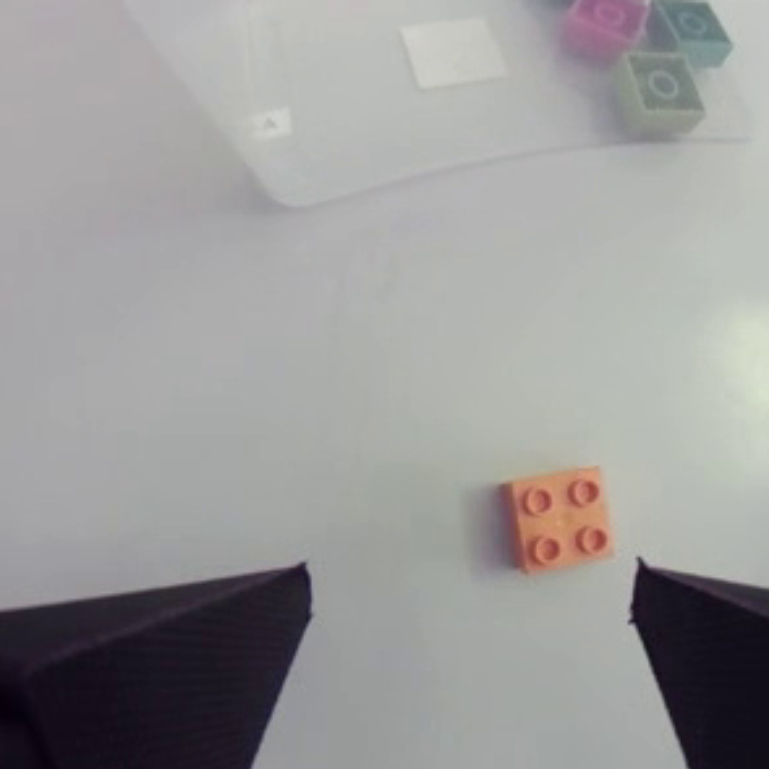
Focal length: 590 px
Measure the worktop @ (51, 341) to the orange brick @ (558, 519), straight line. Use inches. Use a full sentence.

The distance of the worktop from the orange brick is about 8.4 inches.

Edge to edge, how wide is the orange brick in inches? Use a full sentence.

The physical width of the orange brick comes out to 1.4 inches.

